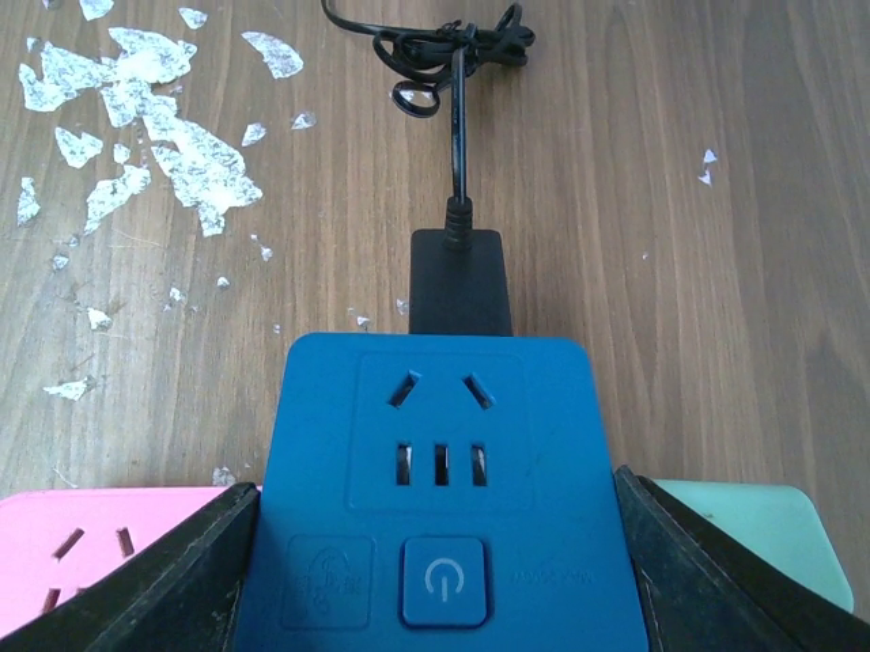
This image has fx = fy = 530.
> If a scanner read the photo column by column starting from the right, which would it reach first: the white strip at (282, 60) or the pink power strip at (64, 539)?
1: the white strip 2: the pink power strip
1
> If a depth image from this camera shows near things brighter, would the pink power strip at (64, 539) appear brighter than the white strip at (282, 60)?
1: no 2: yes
2
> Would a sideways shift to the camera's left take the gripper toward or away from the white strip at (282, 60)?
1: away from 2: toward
2
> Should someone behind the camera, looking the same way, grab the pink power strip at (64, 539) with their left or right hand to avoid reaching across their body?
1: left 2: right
1
